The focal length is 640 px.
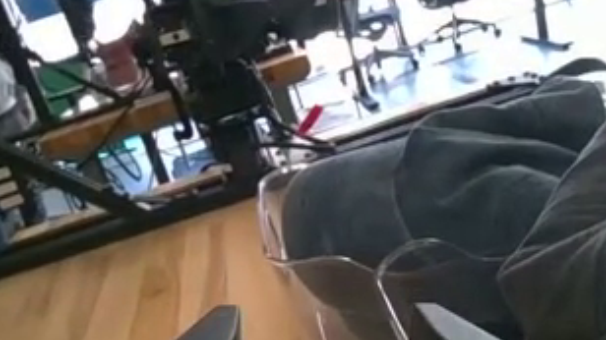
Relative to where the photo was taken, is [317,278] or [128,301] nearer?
[317,278]

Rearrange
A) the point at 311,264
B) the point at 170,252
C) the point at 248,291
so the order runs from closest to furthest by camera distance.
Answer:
the point at 311,264 < the point at 248,291 < the point at 170,252

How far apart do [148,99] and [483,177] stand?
1.375 m

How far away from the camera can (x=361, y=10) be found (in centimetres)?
364.7

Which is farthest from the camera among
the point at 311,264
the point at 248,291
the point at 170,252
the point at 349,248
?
the point at 170,252

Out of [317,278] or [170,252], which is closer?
[317,278]

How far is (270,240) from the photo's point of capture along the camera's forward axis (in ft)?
1.233

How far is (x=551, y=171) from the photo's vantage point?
358mm

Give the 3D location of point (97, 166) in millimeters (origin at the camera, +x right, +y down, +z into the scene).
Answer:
(-542, -8, 1676)

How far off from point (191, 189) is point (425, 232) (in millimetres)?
462

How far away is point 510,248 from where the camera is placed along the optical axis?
0.319m

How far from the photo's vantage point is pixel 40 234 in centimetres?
78.4

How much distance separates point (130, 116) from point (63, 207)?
0.750m

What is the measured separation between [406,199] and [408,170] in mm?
18

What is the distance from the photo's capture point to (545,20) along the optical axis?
3825 mm

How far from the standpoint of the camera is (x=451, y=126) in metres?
0.390

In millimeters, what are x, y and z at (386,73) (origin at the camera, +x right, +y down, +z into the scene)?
(467, -535, 3733)

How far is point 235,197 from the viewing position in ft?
2.454

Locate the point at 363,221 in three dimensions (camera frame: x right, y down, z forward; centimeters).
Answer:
(3.4, 3.0, 37.0)

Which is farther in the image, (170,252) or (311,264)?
(170,252)

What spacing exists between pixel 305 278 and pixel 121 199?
0.457 metres

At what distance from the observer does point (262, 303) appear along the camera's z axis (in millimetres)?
502

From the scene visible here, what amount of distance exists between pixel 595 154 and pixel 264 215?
0.189 m
